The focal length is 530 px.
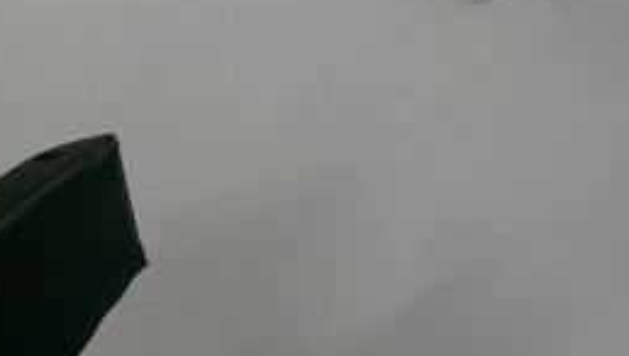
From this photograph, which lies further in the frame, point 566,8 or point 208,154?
point 566,8

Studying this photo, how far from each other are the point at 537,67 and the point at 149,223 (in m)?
0.189

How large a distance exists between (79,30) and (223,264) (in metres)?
0.164

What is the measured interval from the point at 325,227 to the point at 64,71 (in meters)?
0.151

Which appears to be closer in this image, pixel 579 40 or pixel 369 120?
pixel 369 120

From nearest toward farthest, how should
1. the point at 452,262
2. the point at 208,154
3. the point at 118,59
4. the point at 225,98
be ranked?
the point at 452,262
the point at 208,154
the point at 225,98
the point at 118,59

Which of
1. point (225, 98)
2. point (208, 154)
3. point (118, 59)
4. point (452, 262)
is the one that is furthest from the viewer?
point (118, 59)

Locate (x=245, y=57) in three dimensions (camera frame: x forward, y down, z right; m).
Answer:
(0.263, -0.058, -0.033)

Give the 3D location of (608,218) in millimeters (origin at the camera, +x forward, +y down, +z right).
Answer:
(192, 15, 112)

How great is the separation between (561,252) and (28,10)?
28.6 cm

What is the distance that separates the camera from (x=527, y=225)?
0.192m

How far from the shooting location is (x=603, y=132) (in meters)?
0.220

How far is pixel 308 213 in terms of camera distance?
0.201 metres

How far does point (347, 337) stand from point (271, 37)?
16.3cm

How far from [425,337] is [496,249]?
0.044 m

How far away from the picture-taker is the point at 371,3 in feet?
0.948

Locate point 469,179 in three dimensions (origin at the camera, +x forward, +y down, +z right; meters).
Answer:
(0.208, 0.000, 0.062)

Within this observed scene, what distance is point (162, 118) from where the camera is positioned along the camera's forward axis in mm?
238

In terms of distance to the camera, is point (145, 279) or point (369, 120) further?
point (369, 120)

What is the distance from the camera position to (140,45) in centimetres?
27.2

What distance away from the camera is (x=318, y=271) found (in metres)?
0.185

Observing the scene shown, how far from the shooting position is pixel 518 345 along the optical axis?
0.163m

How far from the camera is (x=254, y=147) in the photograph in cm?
22.4
